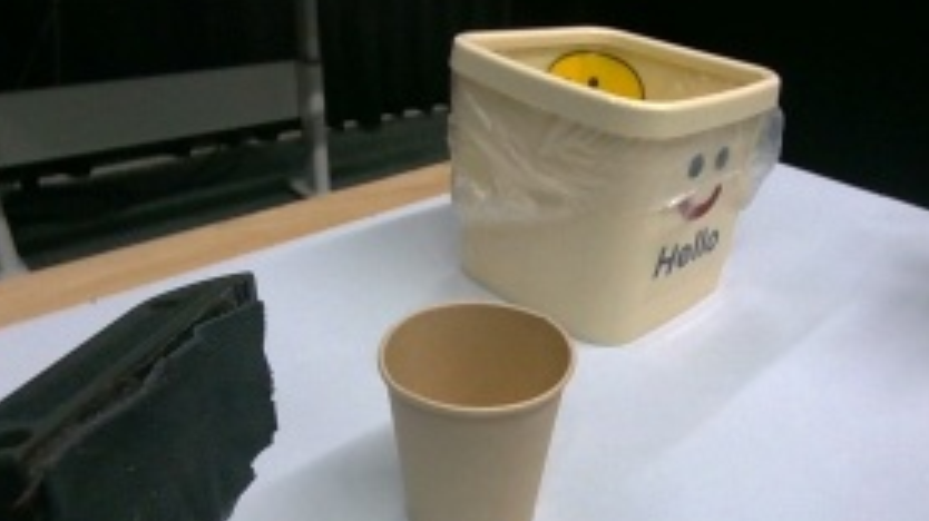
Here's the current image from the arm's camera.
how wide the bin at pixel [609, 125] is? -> 7.6 in
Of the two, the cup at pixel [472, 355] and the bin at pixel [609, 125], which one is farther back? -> the bin
